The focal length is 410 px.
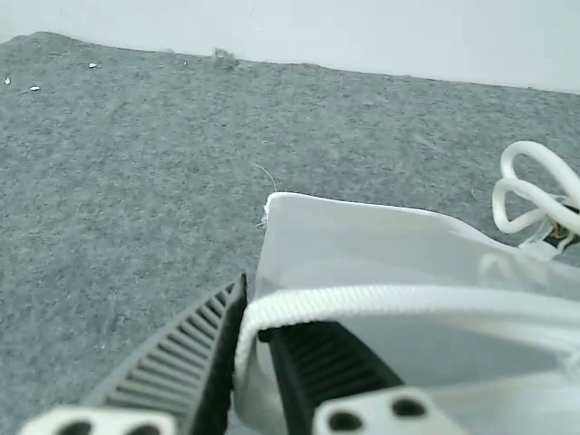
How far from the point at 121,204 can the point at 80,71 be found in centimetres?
24.9

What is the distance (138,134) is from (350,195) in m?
0.230

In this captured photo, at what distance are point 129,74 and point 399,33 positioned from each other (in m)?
0.346

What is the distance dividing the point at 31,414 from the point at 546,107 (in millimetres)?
562

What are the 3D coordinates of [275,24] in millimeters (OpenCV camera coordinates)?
(-21, -262, 550)

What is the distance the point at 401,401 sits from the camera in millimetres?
75

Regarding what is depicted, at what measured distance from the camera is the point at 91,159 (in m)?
0.399

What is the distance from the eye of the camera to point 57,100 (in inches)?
18.34

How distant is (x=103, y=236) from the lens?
1.102ft

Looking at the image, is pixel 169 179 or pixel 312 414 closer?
pixel 312 414

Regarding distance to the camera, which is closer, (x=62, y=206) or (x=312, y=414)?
(x=312, y=414)

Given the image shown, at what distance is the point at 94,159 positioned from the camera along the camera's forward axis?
399mm

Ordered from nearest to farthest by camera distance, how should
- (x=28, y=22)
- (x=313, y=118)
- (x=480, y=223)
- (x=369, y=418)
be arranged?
(x=369, y=418), (x=480, y=223), (x=313, y=118), (x=28, y=22)

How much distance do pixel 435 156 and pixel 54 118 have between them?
404 mm

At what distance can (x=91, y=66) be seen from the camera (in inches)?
20.06

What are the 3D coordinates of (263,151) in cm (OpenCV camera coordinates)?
(-2.7, -6.9, 41.0)

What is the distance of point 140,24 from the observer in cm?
57.1

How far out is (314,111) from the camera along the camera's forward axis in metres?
0.460

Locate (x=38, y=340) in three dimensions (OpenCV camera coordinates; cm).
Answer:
(-17.0, 8.1, 27.7)

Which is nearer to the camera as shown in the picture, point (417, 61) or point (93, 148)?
point (93, 148)

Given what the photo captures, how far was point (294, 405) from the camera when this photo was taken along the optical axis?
3.43 inches

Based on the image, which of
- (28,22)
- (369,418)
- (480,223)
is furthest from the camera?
(28,22)

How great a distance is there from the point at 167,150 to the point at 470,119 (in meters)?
0.330
